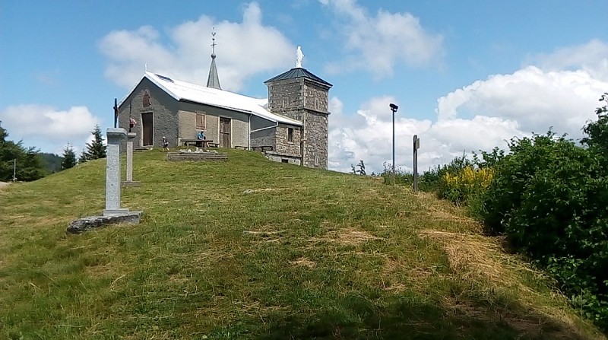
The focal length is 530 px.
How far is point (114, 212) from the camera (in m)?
7.621
